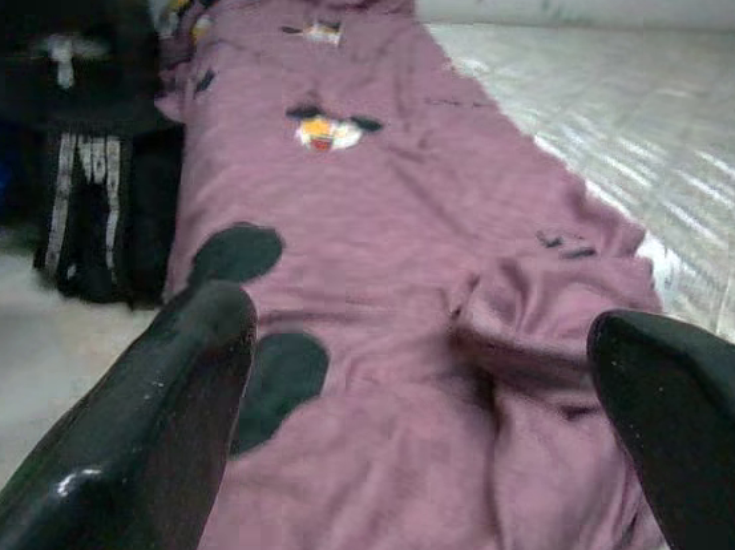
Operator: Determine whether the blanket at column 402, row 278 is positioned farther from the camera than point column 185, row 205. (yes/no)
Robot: no
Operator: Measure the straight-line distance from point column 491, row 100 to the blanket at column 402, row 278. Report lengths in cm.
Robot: In the real scene, point column 491, row 100 and the blanket at column 402, row 278 are separated by 51.2 centimetres, point to point.
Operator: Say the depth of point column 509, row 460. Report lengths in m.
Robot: The distance between the lens and point column 509, row 460 is 0.260 metres.
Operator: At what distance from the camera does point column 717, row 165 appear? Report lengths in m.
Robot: Point column 717, row 165 is at a depth of 0.738 metres.
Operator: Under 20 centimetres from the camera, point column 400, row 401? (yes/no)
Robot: no
